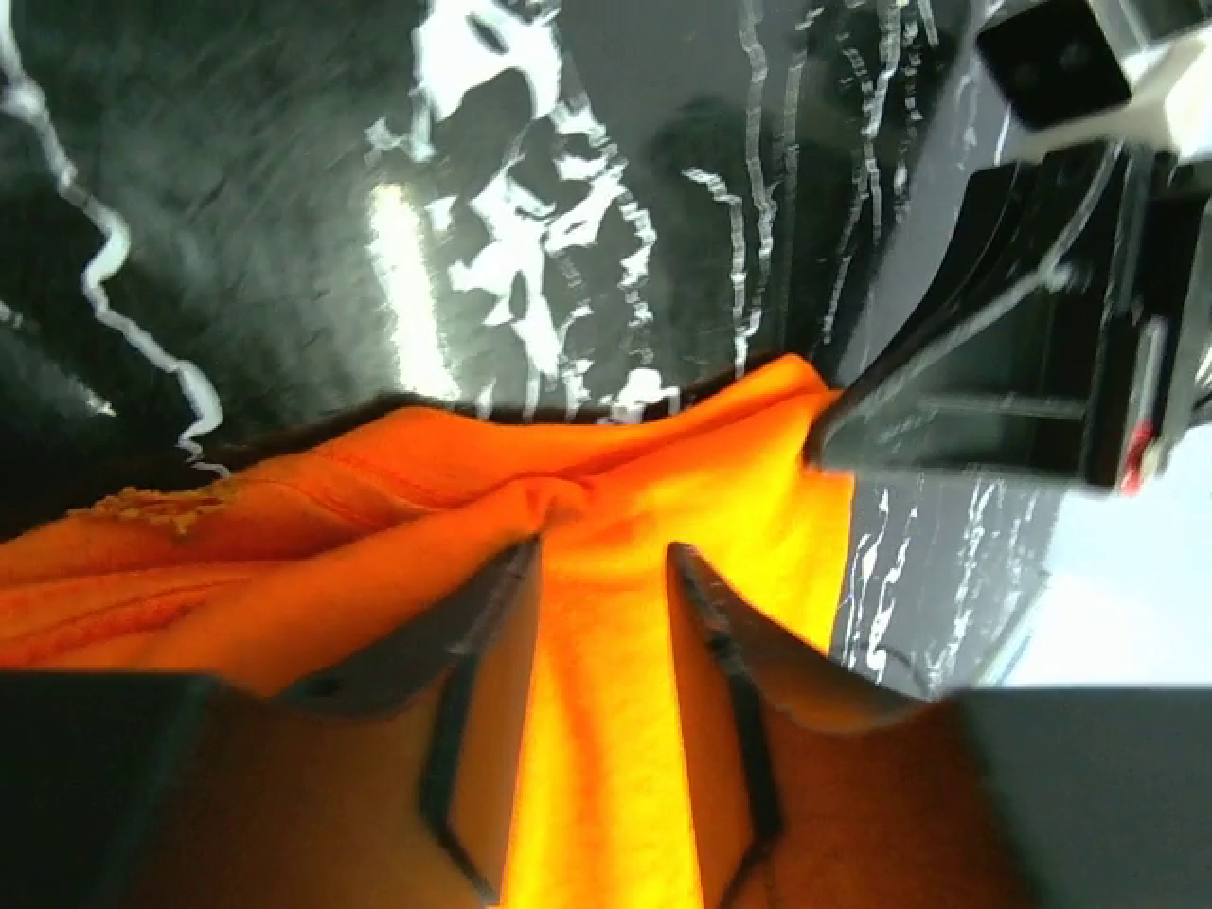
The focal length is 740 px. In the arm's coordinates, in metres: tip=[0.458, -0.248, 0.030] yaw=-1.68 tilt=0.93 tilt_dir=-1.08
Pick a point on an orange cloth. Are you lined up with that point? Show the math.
Orange cloth: at (254, 578)
Spot straight below the gripper: (579, 548)
Error right in the picture ≈ -0.063 m
Error up in the picture ≈ 0.020 m, ignoring height (the point only appears below the landing spot because of the viewpoint)
Picture right, in the arm's axes = (cos(yaw), sin(yaw)) = (cos(-1.68), sin(-1.68)) = (-0.109, -0.994)
Picture up, in the arm's axes = (-sin(yaw), cos(yaw)) = (0.994, -0.109)
Move = error right × picture right + error up × picture up = -0.063 × (-0.109, -0.994) + 0.020 × (0.994, -0.109) = (0.027, 0.060) m
Target = tip + move = (0.458, -0.248) + (0.027, 0.060) = (0.485, -0.188) m
Length of the move = √(0.027² + 0.060²) = 0.066 m
Lined up (within 0.02 m)? 0.066 ≥ 0.02, so no
